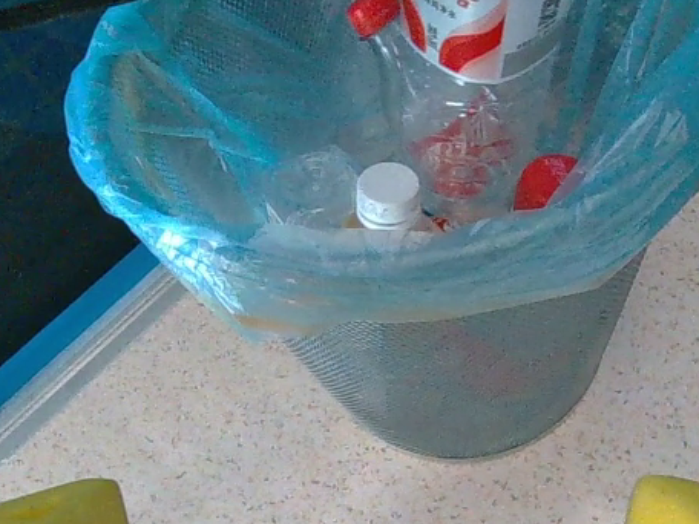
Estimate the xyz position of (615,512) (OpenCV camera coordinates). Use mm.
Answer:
(168, 159, 367)

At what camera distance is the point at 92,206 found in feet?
1.84

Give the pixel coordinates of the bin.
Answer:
[486,371]

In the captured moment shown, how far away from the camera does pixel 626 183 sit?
164mm

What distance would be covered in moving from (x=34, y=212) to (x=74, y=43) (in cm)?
14.7

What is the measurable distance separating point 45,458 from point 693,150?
51.1 cm

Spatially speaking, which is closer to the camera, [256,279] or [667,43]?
[256,279]

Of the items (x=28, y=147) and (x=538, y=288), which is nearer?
(x=538, y=288)

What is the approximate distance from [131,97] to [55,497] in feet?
0.71

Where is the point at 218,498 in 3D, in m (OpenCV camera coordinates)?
(-0.096, 0.174, 0.436)

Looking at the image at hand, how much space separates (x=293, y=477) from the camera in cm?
43.1

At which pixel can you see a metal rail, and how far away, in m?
(55, 380), 0.550 m

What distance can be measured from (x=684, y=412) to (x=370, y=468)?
21.7 centimetres

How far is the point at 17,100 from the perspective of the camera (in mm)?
471

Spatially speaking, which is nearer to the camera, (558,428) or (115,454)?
(558,428)

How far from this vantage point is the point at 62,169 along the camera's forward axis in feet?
1.72

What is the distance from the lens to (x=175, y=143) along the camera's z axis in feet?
0.93

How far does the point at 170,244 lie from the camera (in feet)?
0.64

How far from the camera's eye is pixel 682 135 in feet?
0.55
